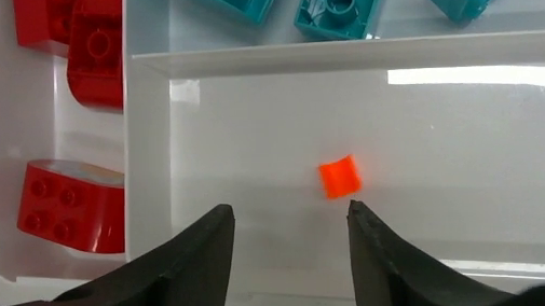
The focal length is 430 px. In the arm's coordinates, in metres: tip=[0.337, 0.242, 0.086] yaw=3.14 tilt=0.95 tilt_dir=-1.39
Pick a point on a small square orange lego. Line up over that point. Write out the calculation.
Small square orange lego: at (340, 176)
Where the gripper would land: (324, 202)
Error right in the picture: about 0.009 m
Error up in the picture: about 0.012 m
Picture right, in the arm's axes = (cos(yaw), sin(yaw)) = (cos(3.14), sin(3.14)) = (-1.000, 0.002)
Picture up, in the arm's axes = (-sin(yaw), cos(yaw)) = (-0.002, -1.000)
Move = error right * picture right + error up * picture up = 0.009 * (-1.000, 0.002) + 0.012 * (-0.002, -1.000) = (-0.009, -0.012) m
Target = tip + move = (0.337, 0.242) + (-0.009, -0.012) = (0.328, 0.230) m
Distance to move = sqrt((-0.009)^2 + (-0.012)^2) = 0.015 m
Lined up already (within 0.02 m)? 0.015 < 0.02, so yes
